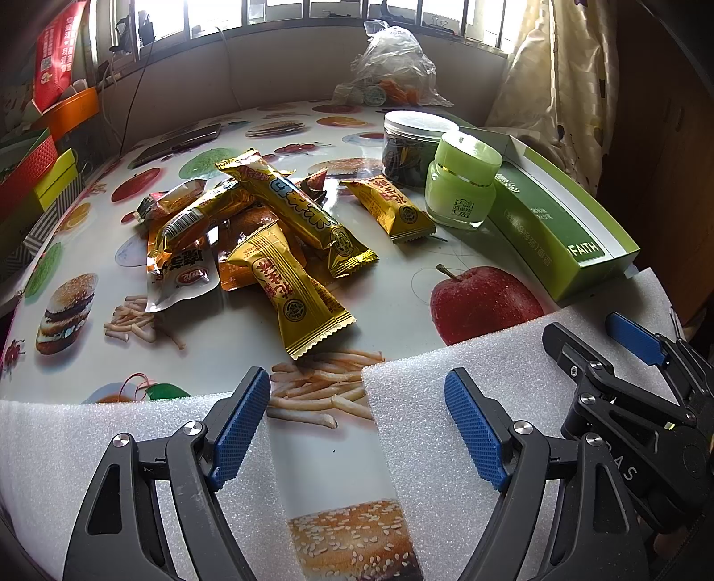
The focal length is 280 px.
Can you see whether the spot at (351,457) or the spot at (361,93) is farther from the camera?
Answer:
the spot at (361,93)
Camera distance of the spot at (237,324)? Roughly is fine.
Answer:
around 142 mm
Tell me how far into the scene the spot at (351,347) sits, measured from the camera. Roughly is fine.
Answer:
around 137 mm
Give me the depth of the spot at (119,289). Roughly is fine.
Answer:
around 153 mm
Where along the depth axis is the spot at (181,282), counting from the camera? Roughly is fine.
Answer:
around 149 mm
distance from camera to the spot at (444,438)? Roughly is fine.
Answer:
around 105 mm
